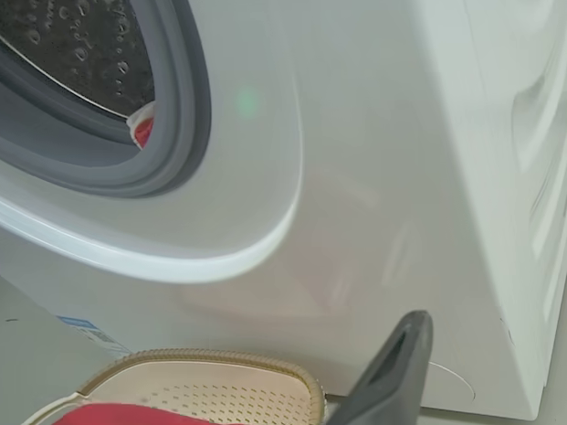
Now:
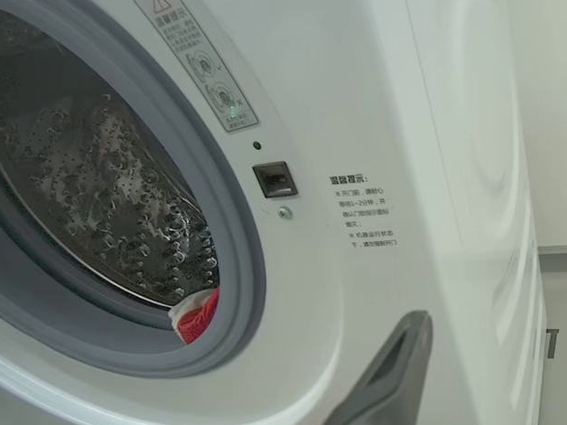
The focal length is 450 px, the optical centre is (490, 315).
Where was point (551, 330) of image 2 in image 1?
out of view
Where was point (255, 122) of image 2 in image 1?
out of view
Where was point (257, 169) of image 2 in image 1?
out of view
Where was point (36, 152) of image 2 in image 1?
out of view
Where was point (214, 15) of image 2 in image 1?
out of view
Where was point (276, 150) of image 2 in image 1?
out of view
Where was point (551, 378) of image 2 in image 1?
out of view
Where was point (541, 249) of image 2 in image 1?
out of view
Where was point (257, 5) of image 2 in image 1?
out of view
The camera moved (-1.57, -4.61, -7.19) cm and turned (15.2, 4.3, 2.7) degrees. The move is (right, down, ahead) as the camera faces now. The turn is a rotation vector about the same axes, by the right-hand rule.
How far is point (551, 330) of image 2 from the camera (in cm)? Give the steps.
In image 1: out of view, so can't triangulate
Depth by eye: about 90.7 cm
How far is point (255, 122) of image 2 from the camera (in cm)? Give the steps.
In image 1: out of view, so can't triangulate
Depth by eye: about 26.2 cm
